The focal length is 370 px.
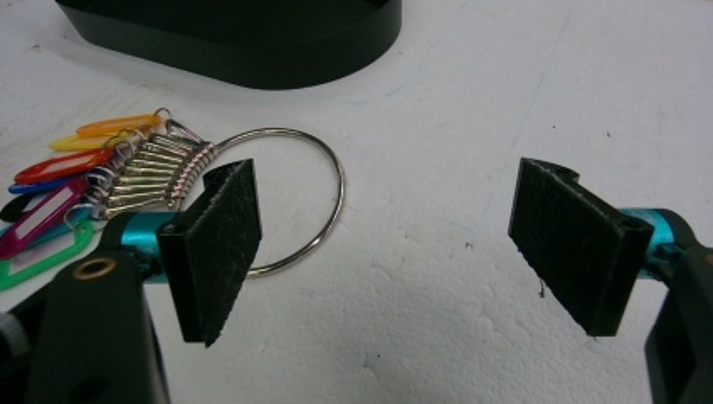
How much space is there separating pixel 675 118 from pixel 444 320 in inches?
6.47

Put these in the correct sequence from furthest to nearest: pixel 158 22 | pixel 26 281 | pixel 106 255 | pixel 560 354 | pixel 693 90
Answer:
pixel 158 22 → pixel 693 90 → pixel 26 281 → pixel 560 354 → pixel 106 255

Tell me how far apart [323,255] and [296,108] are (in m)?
0.101

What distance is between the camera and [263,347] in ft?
0.441

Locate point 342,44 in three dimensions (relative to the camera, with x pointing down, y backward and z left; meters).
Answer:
(-0.092, -0.213, 0.008)

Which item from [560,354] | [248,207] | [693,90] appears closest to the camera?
[248,207]

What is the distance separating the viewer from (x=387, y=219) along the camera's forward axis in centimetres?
16.3

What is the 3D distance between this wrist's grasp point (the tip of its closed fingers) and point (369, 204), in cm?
5.7

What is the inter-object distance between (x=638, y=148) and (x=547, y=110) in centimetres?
4.6

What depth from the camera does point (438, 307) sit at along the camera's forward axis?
0.452ft

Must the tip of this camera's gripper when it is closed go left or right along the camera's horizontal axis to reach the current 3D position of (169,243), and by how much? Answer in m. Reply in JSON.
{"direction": "left", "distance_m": 0.046}

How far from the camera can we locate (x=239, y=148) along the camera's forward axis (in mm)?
200

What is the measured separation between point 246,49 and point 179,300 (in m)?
0.175

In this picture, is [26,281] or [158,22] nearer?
[26,281]

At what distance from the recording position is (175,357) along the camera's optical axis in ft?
0.443

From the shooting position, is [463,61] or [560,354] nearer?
[560,354]

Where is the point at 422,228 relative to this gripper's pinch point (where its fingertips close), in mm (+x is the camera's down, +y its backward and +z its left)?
(5, -47, -20)

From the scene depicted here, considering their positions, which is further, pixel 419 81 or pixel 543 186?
pixel 419 81

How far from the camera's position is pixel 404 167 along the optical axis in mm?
181

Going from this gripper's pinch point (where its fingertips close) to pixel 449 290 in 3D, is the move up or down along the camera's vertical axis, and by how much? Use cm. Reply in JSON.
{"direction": "down", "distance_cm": 2.8}

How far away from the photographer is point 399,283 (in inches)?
5.70

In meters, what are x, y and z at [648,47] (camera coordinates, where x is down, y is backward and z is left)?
(-0.094, -0.223, -0.179)

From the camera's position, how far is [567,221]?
8.1 cm

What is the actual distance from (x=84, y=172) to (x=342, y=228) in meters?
0.130

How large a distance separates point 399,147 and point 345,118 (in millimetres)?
38

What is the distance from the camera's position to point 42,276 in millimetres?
162

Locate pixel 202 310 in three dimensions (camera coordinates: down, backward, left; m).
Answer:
(0.023, -0.076, 0.032)
